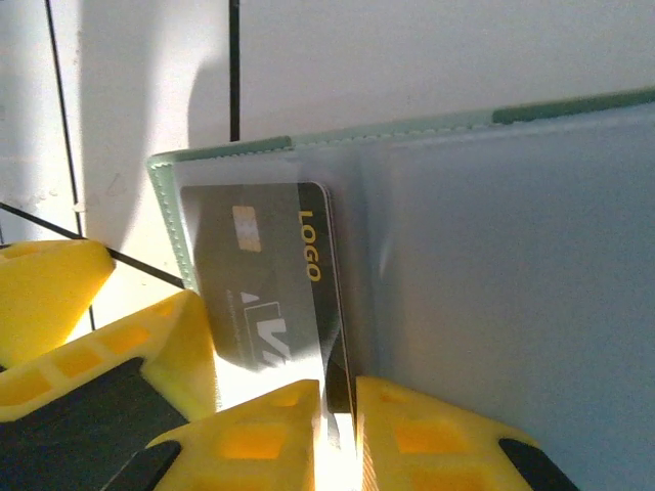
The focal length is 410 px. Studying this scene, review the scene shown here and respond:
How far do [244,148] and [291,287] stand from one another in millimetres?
39

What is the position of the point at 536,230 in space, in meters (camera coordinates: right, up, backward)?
(0.034, 0.003, -0.065)

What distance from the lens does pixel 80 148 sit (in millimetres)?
162

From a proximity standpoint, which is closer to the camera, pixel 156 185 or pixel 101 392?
pixel 101 392

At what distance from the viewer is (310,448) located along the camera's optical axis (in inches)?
2.66

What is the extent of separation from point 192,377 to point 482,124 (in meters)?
0.091

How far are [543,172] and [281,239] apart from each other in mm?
55

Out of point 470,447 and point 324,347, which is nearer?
point 470,447

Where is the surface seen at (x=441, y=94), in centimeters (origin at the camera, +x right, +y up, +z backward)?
(2.2, 3.0, -7.9)

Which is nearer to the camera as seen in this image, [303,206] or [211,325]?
[303,206]

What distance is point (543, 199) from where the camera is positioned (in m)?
0.064

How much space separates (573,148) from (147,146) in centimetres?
12.6

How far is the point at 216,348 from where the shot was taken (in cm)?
12.1

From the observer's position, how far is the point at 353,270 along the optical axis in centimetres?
8.9

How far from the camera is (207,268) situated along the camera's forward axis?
0.371ft

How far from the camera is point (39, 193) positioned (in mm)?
195

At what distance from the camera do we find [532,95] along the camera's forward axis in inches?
2.75
